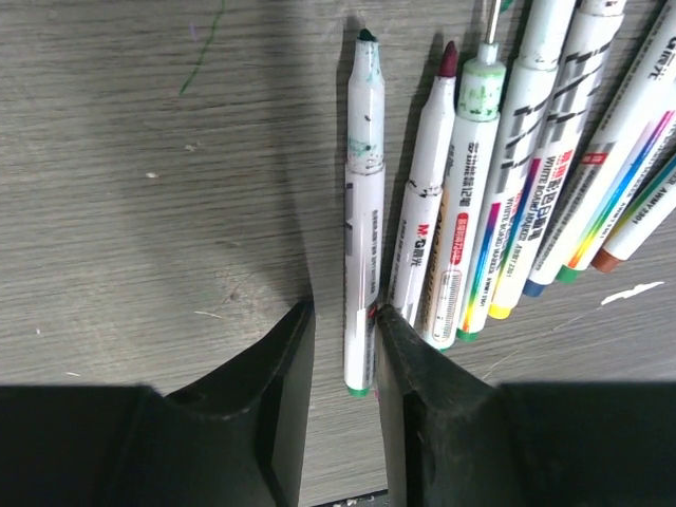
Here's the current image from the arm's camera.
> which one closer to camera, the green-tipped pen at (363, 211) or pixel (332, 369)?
the green-tipped pen at (363, 211)
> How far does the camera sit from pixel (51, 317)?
13.0 centimetres
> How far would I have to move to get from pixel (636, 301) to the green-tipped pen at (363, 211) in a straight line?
14.9 centimetres
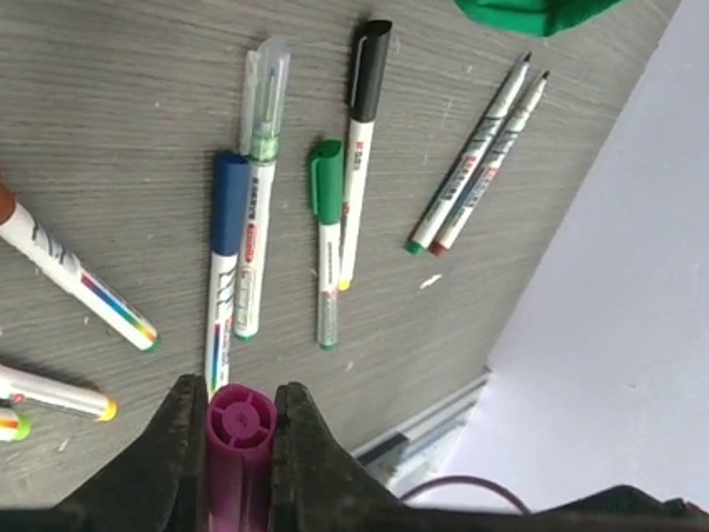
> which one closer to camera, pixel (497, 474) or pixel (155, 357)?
pixel (155, 357)
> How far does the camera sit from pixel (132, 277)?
24.9 centimetres
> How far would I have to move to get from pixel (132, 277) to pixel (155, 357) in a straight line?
4.9 centimetres
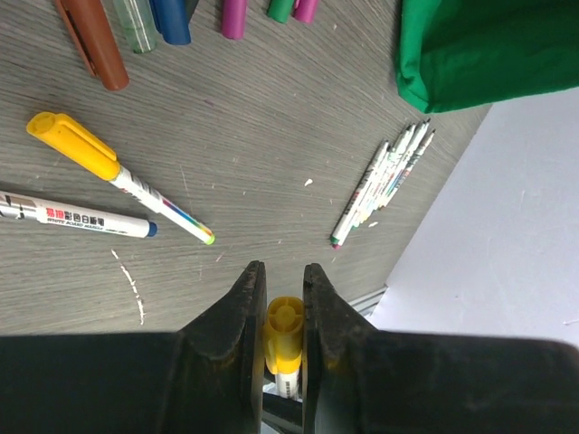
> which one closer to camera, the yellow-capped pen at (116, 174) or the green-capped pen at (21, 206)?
the green-capped pen
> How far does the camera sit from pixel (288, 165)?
31.2 centimetres
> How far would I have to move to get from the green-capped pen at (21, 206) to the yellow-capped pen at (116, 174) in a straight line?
4.1 centimetres
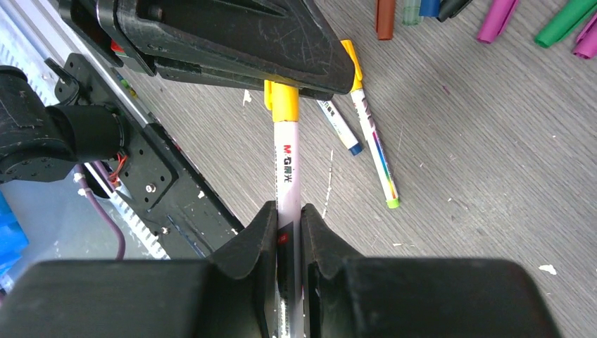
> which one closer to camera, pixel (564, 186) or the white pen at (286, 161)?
the white pen at (286, 161)
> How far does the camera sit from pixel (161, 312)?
3.1 centimetres
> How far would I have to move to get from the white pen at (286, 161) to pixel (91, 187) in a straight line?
39.1 centimetres
